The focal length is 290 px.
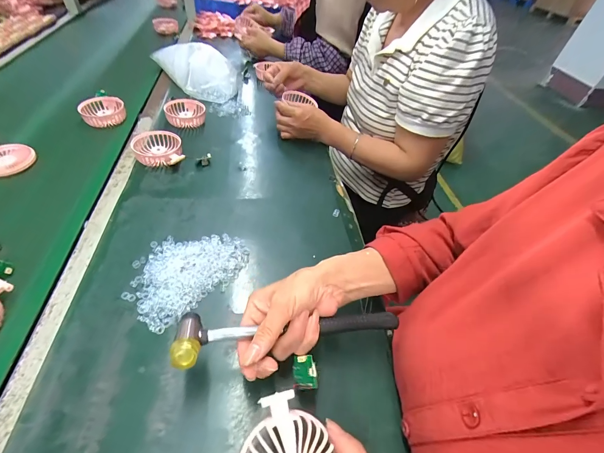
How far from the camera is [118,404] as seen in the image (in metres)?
0.297

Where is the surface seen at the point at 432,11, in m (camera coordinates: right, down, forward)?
(0.230, -0.379, 0.503)

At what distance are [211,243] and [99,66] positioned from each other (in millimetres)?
1055

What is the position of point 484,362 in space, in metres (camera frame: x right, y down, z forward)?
(0.142, 0.106, 0.223)

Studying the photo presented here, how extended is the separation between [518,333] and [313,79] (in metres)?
0.690

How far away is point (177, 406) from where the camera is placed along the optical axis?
302 millimetres

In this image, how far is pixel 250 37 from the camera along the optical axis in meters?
0.912

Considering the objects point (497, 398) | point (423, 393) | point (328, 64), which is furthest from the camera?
point (328, 64)

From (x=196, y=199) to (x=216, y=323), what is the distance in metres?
0.240

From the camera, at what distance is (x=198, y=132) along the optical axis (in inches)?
26.14

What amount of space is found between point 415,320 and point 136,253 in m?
0.388

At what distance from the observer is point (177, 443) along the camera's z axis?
281 mm

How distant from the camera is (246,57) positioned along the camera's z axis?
3.219 feet

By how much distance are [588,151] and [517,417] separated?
8.41 inches

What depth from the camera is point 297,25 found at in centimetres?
105.7

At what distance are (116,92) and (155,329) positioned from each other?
1046 millimetres

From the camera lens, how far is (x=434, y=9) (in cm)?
50.1

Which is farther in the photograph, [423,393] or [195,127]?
[195,127]

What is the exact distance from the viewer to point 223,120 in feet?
2.302

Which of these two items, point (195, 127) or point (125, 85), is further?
point (125, 85)

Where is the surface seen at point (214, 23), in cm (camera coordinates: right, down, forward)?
(-34.1, -79.2, 111.1)

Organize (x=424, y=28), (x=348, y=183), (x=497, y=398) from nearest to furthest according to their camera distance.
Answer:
(x=497, y=398), (x=424, y=28), (x=348, y=183)

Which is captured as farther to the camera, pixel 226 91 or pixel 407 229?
pixel 226 91
